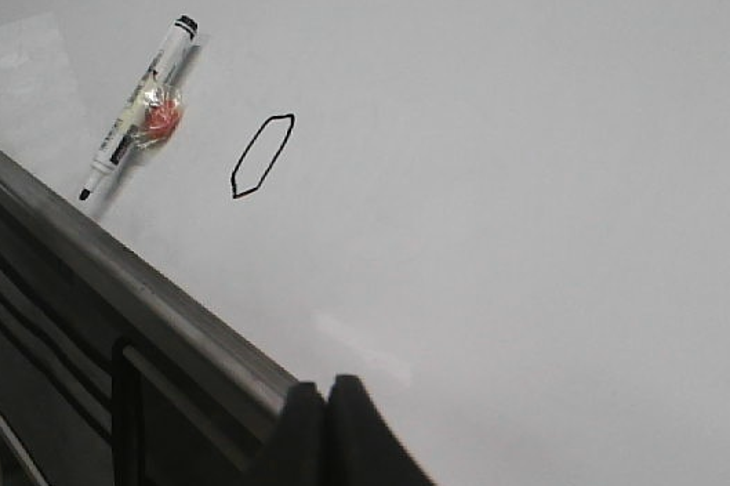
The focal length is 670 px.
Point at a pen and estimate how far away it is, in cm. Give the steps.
Position in the image: (170, 57)
Edges: (86, 198), (192, 20)
Span in the image = √((192 - 86)² + (198 - 20)²) = 207 px
Actual span ≈ 13.5 cm
Distance from the camera = focal length · actual span / span in the image = 670 · 13.5 / 207 = 43.7 cm
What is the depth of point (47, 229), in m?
0.489
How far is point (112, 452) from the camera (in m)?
0.594
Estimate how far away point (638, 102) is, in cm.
27.9
